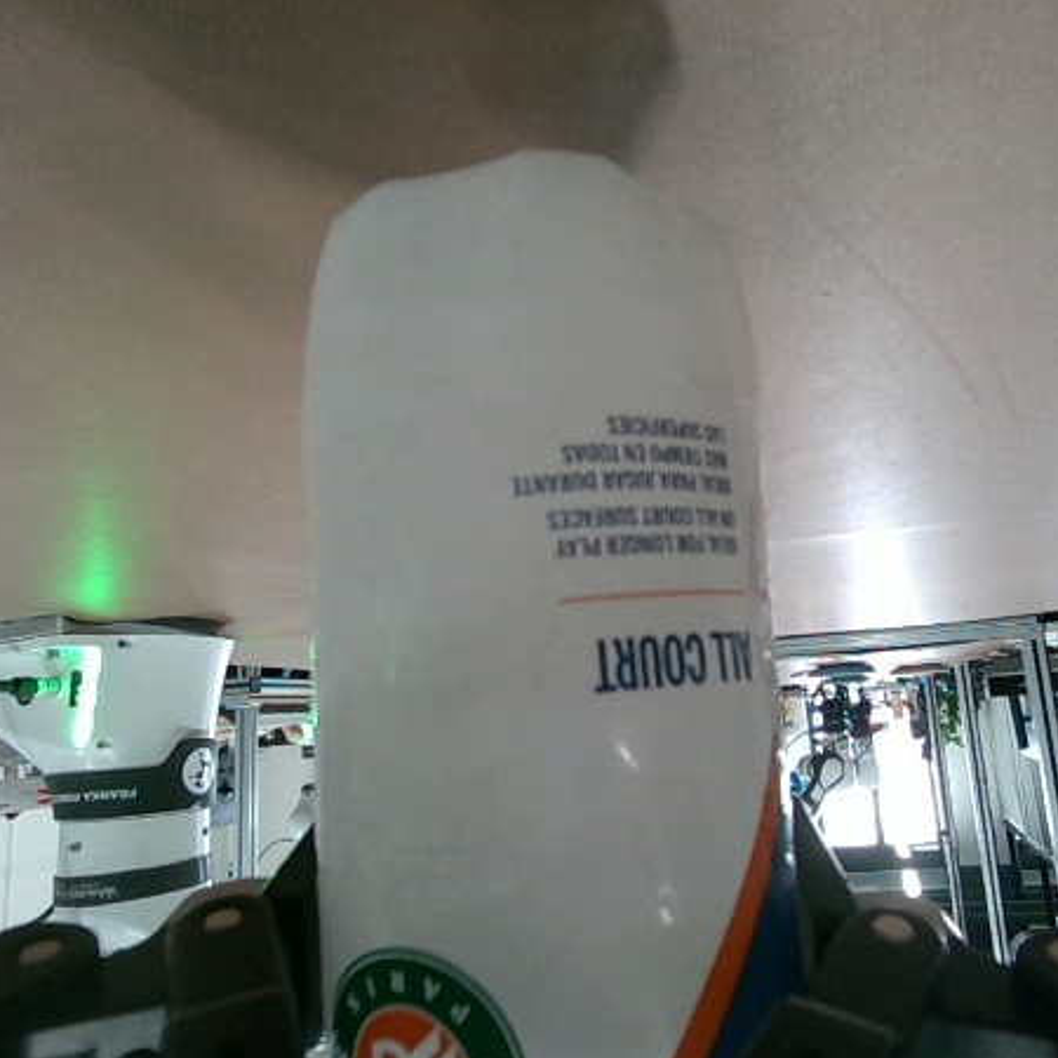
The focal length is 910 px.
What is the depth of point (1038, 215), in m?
0.20
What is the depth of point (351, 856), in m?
0.11
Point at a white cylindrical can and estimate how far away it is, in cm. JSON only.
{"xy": [556, 885], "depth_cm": 10.2}
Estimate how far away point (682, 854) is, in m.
0.11
